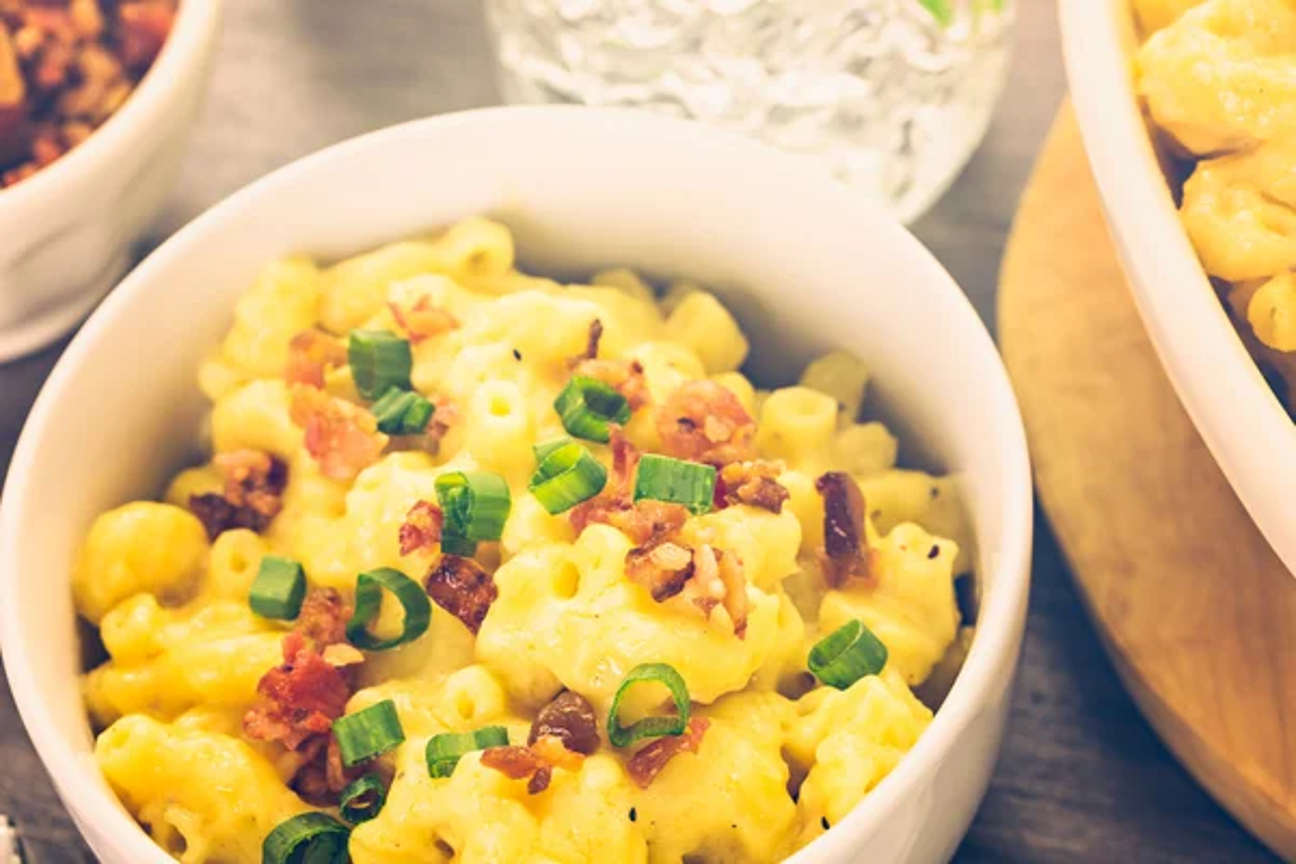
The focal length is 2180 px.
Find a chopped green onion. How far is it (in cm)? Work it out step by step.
Location: (649, 722)
Edges: (612, 744), (679, 675)
Size in the image = √((679 − 612)² + (744 − 675)²) = 96 px
Physical size ≈ 1.1 cm
Depth = focal length × physical size ÷ size in the image = 2180 × 1.1 ÷ 96 = 25.0 cm
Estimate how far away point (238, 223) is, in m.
0.295
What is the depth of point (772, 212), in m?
0.297
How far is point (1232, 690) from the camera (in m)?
0.281
